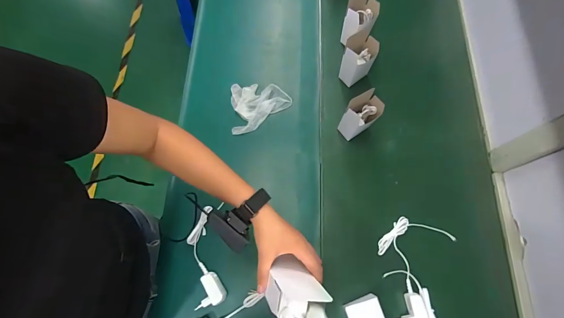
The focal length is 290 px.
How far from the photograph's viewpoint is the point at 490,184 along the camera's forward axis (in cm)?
68.5

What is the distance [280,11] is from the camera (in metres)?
0.893

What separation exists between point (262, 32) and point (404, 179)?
601 mm

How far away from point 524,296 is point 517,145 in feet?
1.043

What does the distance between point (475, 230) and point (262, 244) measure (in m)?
0.561

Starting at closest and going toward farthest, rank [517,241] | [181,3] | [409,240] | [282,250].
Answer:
[282,250]
[517,241]
[409,240]
[181,3]

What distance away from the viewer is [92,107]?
0.286m

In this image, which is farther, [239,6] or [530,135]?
[239,6]

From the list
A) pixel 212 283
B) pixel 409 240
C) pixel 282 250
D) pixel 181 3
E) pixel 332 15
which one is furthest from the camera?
pixel 181 3

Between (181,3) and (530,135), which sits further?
(181,3)

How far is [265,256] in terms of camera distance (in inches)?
16.30

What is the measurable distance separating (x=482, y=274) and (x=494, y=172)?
236 millimetres

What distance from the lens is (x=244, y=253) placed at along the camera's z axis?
623 millimetres

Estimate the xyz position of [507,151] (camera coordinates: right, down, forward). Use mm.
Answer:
(486, -16, 626)

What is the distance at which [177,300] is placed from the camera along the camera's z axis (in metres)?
0.599

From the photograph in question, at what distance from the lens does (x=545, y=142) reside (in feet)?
1.823

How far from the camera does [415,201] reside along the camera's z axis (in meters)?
0.708

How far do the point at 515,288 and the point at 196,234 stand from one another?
0.697 meters

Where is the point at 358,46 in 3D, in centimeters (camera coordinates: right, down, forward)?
(17.3, -25.4, 66.1)

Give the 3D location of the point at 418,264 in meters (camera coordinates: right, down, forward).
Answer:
(0.337, 0.260, 0.717)

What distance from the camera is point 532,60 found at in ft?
2.995

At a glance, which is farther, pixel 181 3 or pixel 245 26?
pixel 181 3

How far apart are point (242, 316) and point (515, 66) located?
1.122 m
